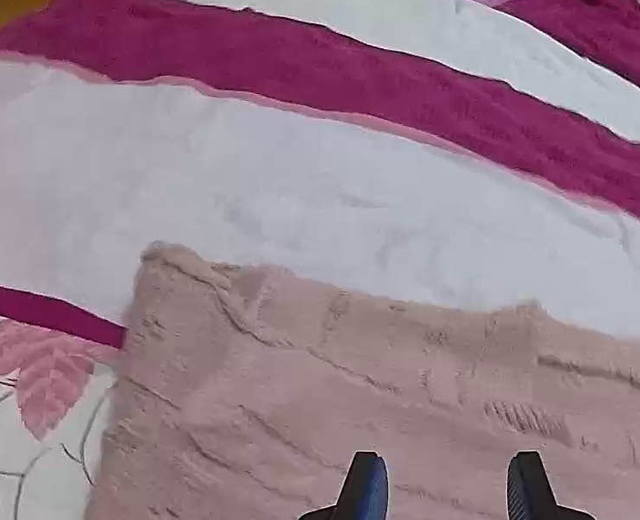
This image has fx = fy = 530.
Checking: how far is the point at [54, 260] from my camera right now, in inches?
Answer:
9.4 in.
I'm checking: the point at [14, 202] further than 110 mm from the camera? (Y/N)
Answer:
Y
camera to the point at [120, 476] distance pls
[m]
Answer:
I'd say 0.153 m.
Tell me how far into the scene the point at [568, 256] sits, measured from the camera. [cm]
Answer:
The camera is 31.1 cm from the point at [568, 256].
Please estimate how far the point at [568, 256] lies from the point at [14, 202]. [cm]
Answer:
About 33.4 cm, straight-line.
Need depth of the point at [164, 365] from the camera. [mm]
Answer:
Around 195 mm.
